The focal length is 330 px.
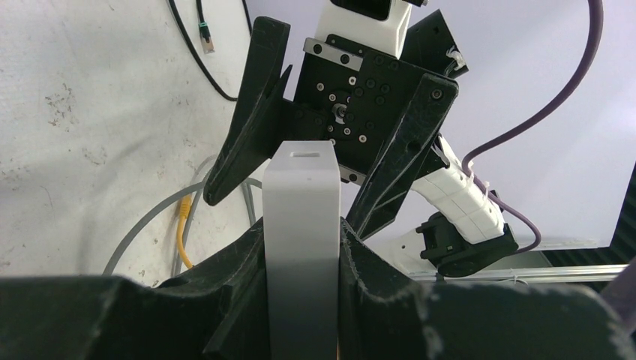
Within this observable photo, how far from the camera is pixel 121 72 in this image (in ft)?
1.06

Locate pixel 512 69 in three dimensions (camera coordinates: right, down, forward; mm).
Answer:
(445, -260, 728)

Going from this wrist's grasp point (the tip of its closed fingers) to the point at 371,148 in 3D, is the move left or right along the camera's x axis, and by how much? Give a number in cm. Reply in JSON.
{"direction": "right", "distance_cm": 4.5}

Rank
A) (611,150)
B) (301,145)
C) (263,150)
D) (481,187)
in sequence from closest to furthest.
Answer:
(301,145) → (263,150) → (481,187) → (611,150)

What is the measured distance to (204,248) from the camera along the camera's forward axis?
446mm

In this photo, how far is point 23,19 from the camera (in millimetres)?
235

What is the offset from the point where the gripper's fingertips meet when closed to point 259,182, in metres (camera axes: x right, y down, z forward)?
(-0.111, -0.020, 0.510)

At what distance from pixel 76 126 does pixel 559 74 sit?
2.974 ft

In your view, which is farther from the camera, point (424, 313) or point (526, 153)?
point (526, 153)

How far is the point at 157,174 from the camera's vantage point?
365mm

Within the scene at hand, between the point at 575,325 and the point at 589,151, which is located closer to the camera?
the point at 575,325

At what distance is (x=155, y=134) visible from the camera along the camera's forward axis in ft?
1.21

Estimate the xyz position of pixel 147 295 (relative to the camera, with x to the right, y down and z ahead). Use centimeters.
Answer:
(-2.1, 1.4, 4.0)

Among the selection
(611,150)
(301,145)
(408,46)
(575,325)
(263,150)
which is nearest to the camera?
(575,325)

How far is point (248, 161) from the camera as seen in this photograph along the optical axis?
21.2 centimetres

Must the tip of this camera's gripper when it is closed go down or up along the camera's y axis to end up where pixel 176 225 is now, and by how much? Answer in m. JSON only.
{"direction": "down", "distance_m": 0.033}

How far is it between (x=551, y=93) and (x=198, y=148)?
0.79 m

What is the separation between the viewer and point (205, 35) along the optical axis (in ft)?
1.61

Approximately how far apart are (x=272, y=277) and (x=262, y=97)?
0.13 metres

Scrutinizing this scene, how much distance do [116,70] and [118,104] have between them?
34mm

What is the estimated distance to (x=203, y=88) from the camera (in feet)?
1.60

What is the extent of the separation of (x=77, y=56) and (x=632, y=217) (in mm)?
3110

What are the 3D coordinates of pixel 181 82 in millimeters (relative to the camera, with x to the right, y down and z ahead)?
(-178, -134, 428)

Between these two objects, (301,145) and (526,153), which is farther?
(526,153)

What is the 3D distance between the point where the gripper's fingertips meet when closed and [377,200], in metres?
0.06

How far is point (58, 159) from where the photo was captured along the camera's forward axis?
0.823 feet

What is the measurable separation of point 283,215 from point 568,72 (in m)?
0.90
